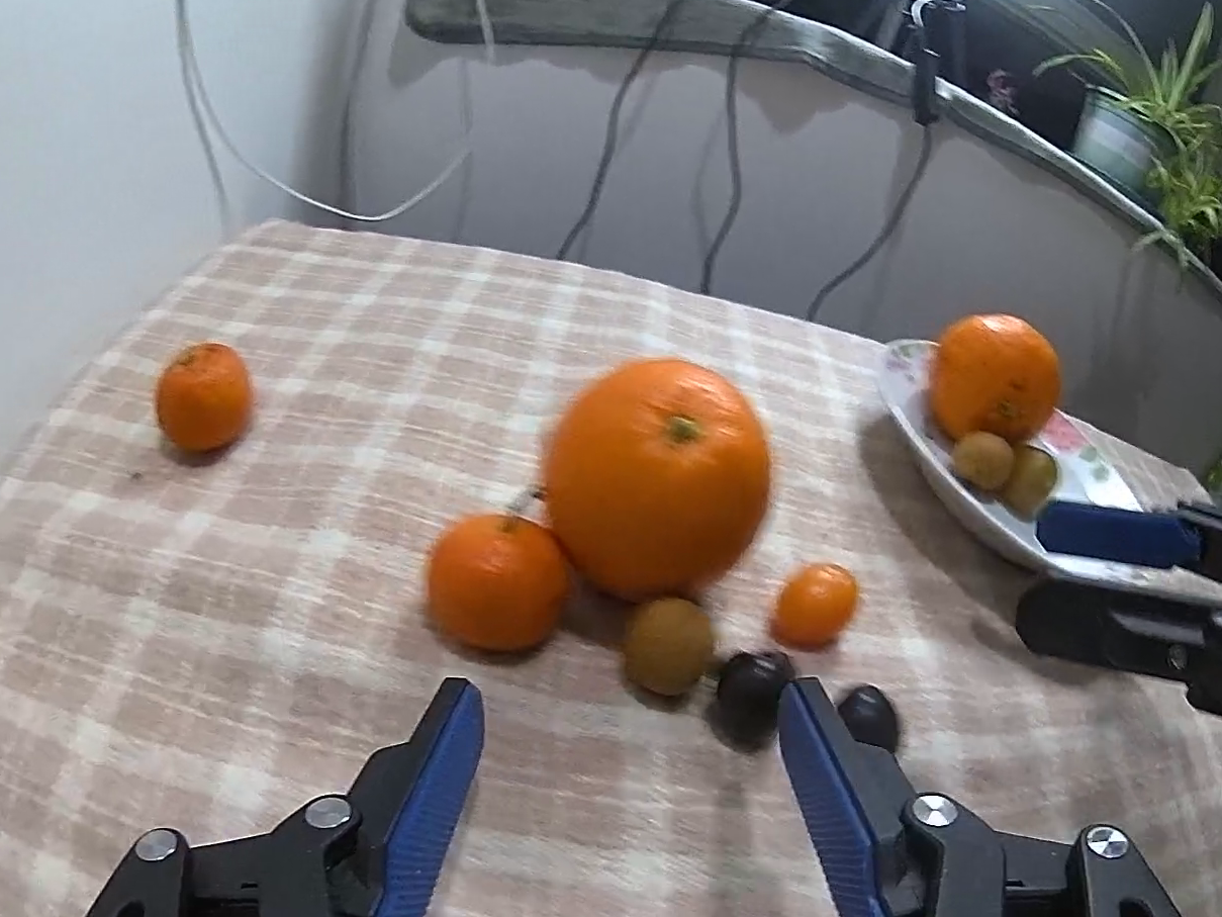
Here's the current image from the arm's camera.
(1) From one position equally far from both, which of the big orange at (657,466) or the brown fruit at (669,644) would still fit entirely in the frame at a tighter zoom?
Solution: the brown fruit
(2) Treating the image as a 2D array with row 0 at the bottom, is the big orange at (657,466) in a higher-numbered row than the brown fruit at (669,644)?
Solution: yes
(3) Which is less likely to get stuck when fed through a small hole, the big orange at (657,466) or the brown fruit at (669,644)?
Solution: the brown fruit
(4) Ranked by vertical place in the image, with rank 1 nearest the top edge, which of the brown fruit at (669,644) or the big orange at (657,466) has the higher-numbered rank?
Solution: the brown fruit
